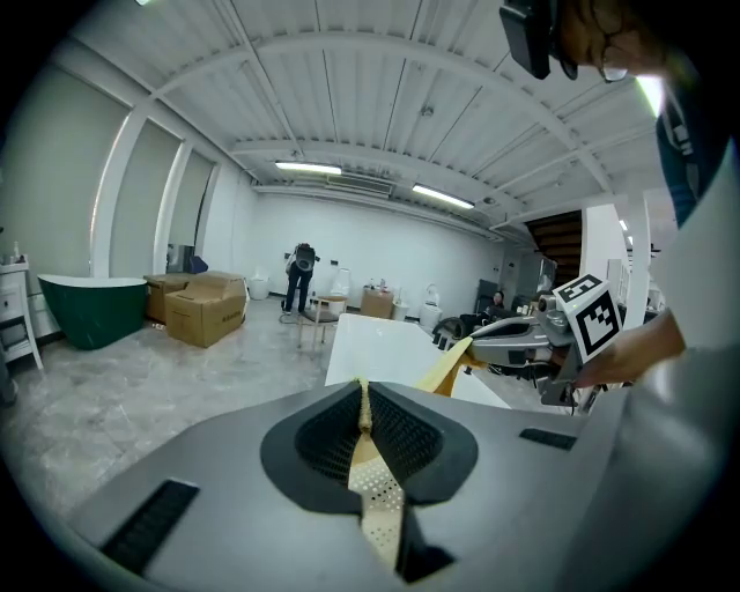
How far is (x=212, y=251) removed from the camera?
2.727 m

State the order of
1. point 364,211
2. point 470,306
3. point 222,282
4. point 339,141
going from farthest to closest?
point 470,306, point 364,211, point 339,141, point 222,282

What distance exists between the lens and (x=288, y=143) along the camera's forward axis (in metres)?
2.201

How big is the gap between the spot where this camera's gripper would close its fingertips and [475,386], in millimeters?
914

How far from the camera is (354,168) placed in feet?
9.851

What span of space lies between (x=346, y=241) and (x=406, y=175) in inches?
78.30

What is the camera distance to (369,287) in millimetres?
4041

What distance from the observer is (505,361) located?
0.591 ft

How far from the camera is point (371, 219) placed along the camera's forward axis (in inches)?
158.89

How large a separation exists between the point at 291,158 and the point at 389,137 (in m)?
1.954

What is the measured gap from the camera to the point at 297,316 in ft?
10.087

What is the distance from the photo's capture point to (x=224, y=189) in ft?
8.487

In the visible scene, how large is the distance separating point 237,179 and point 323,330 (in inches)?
147.03

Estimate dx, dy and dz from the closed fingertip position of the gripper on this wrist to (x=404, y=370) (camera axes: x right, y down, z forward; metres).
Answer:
(0.260, 0.500, 1.096)

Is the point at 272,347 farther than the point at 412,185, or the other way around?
the point at 412,185

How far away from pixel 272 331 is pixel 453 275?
431.2cm

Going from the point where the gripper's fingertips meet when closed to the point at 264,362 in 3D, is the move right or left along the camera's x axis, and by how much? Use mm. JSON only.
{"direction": "left", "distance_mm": 1020}

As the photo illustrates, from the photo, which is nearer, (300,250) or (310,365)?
(310,365)

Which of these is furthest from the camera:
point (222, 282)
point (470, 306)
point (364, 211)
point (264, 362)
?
point (470, 306)

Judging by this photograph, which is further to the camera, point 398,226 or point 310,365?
point 398,226

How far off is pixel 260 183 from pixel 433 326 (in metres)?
5.584

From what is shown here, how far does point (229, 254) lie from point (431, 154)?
14.522 feet

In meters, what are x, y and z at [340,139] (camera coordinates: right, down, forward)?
(-0.425, -2.461, 2.187)

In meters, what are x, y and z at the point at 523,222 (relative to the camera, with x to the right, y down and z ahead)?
(3.454, -1.619, 2.942)

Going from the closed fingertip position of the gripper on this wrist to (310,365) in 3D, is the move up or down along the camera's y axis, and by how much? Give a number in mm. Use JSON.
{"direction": "down", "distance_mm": 669}

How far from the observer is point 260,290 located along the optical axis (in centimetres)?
365.8

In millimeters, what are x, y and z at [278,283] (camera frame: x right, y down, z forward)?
(-2286, -293, 4172)
